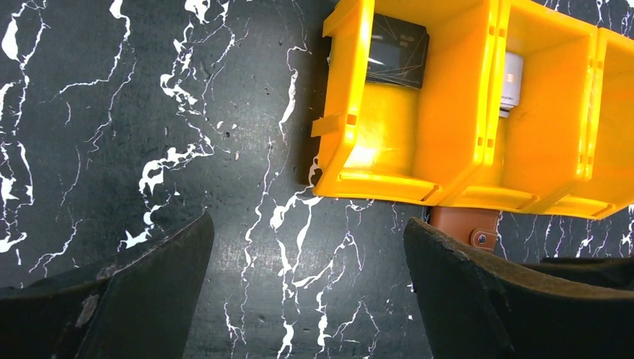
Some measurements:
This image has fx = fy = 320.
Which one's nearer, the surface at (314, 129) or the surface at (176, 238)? the surface at (176, 238)
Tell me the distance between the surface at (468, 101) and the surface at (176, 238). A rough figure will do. 10 inches
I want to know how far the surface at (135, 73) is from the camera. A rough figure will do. 10 inches
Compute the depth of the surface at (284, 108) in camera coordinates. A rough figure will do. 11 inches
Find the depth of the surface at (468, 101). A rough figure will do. 10 inches
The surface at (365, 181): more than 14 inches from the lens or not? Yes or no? no
